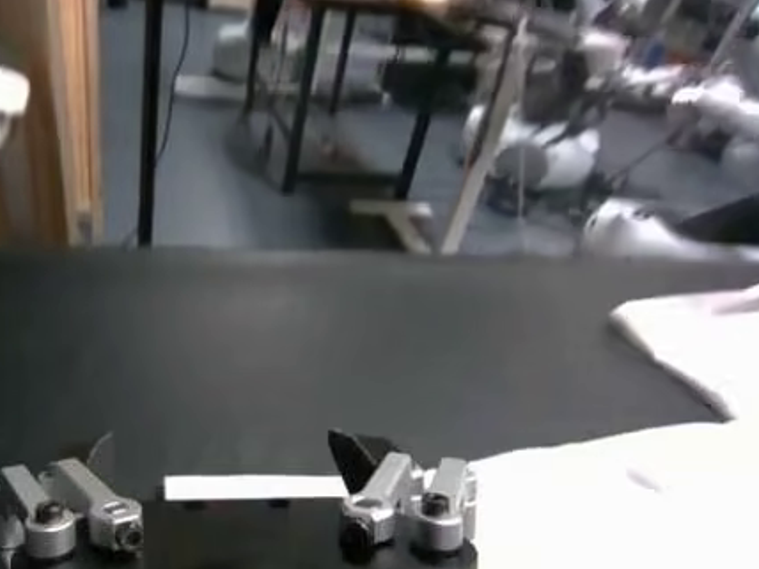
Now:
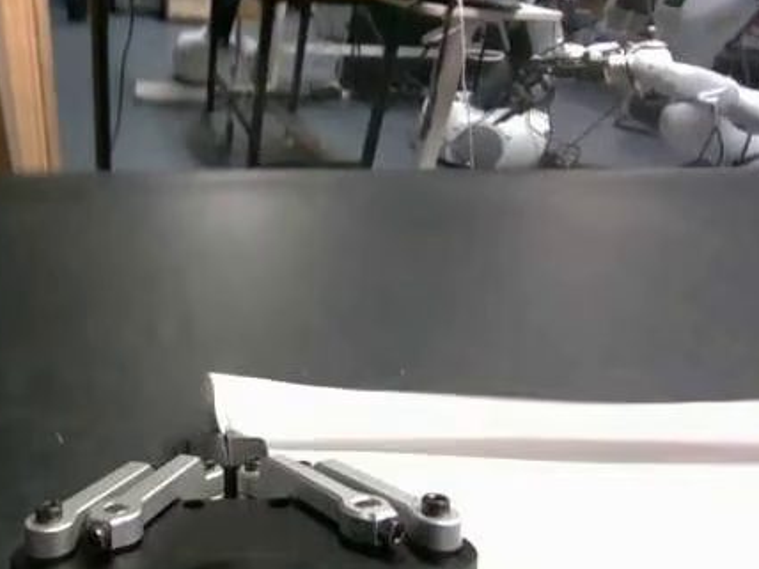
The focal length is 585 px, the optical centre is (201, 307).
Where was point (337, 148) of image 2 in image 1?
[377, 156]
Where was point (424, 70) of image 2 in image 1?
[471, 78]
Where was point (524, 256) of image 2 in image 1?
[600, 375]
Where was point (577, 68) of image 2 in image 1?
[637, 101]
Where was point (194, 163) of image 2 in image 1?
[232, 170]
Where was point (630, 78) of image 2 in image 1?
[694, 116]
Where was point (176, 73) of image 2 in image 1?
[215, 67]
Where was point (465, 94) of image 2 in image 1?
[513, 109]
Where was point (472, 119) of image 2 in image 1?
[520, 135]
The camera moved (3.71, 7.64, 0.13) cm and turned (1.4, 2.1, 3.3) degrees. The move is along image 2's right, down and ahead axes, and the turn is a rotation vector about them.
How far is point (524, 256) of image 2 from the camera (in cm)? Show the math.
In image 1: (600, 375)
Lens distortion: small
Without the rotation = (600, 375) rotated by (-1.4, -2.1, -3.3) degrees = (574, 366)
Disparity in y = 366 - 256 = 110 px
Pixels from centre = 366 - 307 = 59 px
Depth = (focal length · move down - pixels from centre · move ahead) / disparity = (585 · 7.64 - 59 · 0.13) / 110 = (4469.4 - 7.67) / 110 = 4461.73 / 110 = 40.6 cm
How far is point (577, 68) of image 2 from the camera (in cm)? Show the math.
In image 1: (637, 101)
Lens distortion: small
Without the rotation = (637, 101) rotated by (-1.4, -2.1, -3.3) degrees = (589, 99)
Disparity in y = 99 - 68 = 31 px
Pixels from centre = 99 - 307 = -208 px
Depth = (focal length · move down - pixels from centre · move ahead) / disparity = (585 · 7.64 - (-208) · 0.13) / 31 = (4469.4 - (-27.04)) / 31 = 4496.44 / 31 = 145.0 cm
